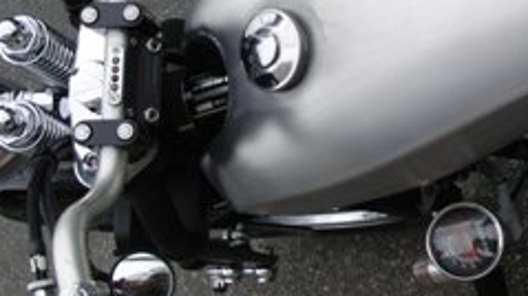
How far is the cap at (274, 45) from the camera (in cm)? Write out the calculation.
Edge pixels: (274, 8), (274, 91)
Real size ≈ 6.7 cm
Apparent size = 91 - 8 = 83 px
Focal length ≈ 940 px
Distance from the camera = focal length * real size / apparent size = 940 * 6.7 / 83 = 75.9 cm
